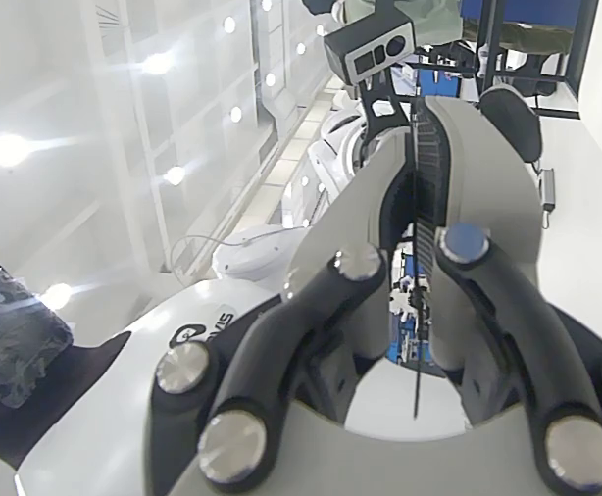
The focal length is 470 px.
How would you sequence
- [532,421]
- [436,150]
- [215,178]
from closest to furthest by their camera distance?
[532,421]
[436,150]
[215,178]

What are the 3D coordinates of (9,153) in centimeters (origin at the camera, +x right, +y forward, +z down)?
(-210.1, 370.0, -68.6)

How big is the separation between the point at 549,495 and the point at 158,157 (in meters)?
5.291

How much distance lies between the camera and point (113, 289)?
16.130 ft

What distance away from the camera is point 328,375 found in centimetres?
8.8

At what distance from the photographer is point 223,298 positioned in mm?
572

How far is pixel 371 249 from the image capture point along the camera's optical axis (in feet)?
0.300

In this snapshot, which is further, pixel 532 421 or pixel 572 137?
pixel 572 137

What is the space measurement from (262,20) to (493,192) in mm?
6710

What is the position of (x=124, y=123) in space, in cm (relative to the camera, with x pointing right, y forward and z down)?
(-160.9, 452.4, -114.4)

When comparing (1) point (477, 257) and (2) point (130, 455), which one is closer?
(1) point (477, 257)

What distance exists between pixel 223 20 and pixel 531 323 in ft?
20.022

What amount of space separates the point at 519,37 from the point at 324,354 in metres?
2.698

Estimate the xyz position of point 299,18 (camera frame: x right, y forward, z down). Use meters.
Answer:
(-0.031, 6.450, -3.297)

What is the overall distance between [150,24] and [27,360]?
4734 mm

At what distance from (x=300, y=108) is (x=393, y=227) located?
705.8cm

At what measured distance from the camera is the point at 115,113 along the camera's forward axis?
4.400 m

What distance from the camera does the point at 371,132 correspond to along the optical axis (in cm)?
40.2

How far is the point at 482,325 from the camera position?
0.269 ft

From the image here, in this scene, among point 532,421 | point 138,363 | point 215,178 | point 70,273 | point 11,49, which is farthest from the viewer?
point 215,178

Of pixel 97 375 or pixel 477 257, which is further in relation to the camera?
pixel 97 375

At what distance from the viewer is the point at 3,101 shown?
355.1cm

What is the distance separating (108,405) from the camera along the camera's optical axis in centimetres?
51.3
